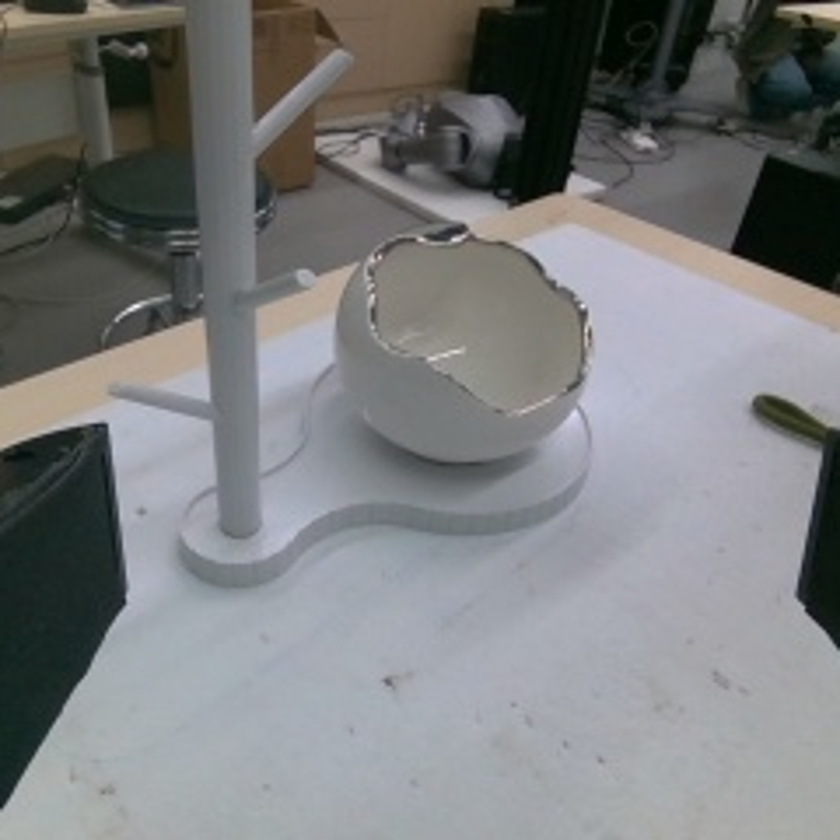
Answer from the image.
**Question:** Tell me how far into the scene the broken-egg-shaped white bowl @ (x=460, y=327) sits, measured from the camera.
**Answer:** about 44.1 centimetres

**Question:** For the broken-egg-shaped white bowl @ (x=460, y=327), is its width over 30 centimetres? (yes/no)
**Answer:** no

